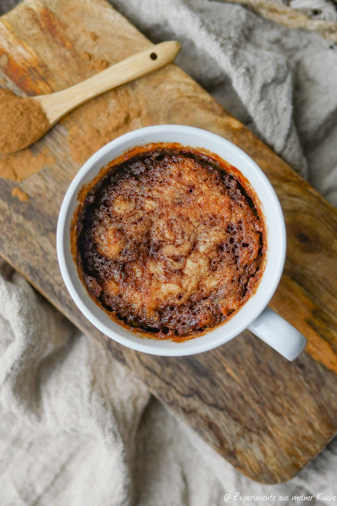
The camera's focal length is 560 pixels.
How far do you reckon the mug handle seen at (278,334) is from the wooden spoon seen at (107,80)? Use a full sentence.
The straight-line distance between the mug handle seen at (278,334) and the wooden spoon seen at (107,80) is 13.8cm.

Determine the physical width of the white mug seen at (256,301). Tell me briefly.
Width-wise, the white mug seen at (256,301) comes in at 8.5cm.

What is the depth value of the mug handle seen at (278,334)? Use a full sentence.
Looking through the camera, the mug handle seen at (278,334) is about 20.6cm away.

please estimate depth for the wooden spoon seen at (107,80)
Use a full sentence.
The wooden spoon seen at (107,80) appears at a camera distance of 25.8cm.

